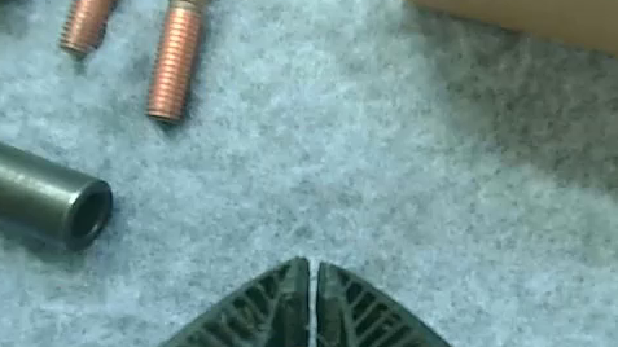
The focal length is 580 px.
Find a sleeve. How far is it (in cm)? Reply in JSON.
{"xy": [26, 193], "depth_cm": 13.0}
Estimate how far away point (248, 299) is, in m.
0.112
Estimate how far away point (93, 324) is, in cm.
14.0
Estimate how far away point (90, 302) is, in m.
0.141
